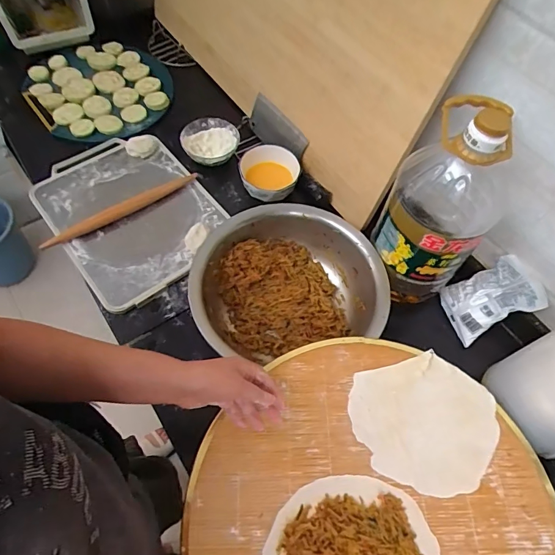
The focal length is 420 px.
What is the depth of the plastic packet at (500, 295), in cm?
72.1
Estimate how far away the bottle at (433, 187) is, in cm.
64.7
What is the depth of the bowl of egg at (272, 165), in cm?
87.3
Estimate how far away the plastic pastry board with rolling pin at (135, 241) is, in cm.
83.6
